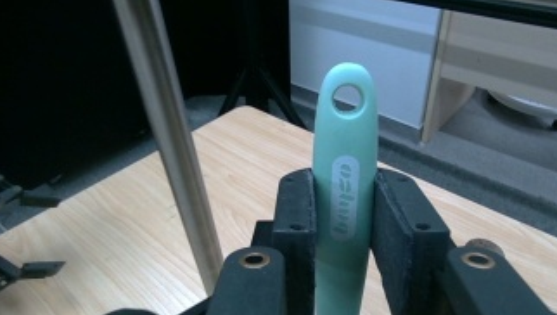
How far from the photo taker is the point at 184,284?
0.47m

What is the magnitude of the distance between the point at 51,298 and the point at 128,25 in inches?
17.40

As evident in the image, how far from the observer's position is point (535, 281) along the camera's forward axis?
0.42 metres

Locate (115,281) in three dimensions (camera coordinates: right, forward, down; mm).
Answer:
(-205, 484, 156)

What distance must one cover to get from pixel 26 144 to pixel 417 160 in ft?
4.99

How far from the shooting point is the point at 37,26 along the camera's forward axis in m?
1.33

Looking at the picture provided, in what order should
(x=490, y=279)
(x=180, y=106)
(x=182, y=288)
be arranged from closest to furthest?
(x=490, y=279) < (x=180, y=106) < (x=182, y=288)

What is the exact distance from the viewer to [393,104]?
1.65 metres

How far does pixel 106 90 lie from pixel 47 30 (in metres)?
0.29

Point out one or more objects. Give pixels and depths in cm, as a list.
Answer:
- teal handle [345, 172]: 9.5 cm

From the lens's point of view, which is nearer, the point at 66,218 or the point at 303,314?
the point at 303,314

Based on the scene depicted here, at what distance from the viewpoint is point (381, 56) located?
1572 millimetres

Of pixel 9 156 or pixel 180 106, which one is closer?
pixel 180 106

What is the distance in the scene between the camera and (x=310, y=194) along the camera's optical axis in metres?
0.09

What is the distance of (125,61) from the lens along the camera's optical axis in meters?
1.60

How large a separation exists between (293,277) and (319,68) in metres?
1.83

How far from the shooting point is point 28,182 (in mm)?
1485

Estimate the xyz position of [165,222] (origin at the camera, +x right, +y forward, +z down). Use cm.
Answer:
(-16.3, 55.8, 9.5)
